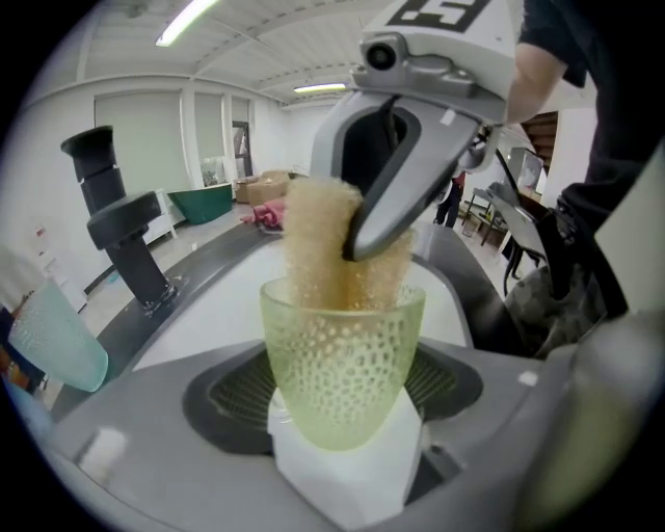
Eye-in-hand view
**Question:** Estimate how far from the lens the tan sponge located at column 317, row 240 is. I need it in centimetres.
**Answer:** Roughly 6.5 centimetres.

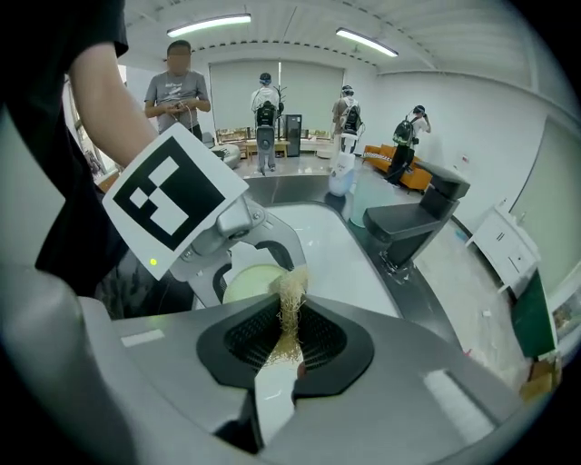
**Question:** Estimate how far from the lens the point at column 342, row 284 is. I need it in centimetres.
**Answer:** Roughly 21.3 centimetres.

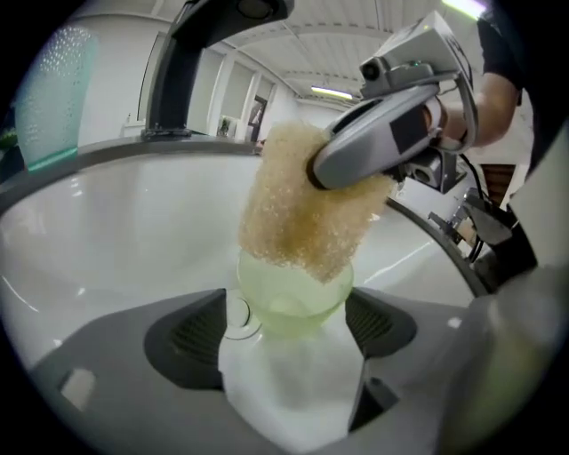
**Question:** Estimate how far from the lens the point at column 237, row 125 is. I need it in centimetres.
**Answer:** Roughly 306.3 centimetres.

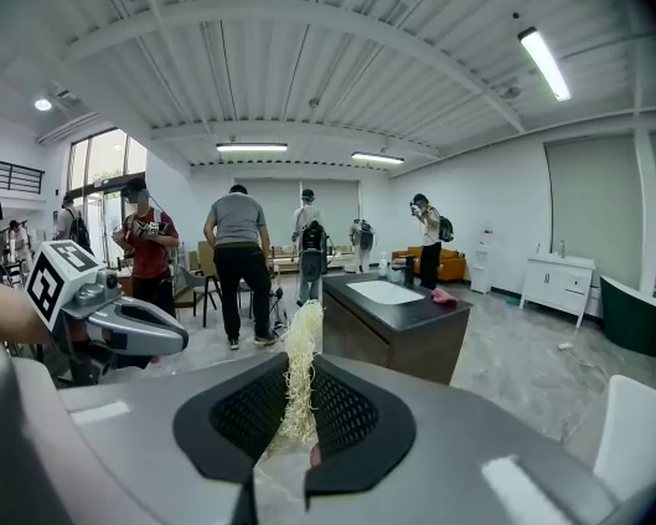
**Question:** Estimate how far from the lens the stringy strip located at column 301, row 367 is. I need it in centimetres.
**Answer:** Roughly 9.4 centimetres.

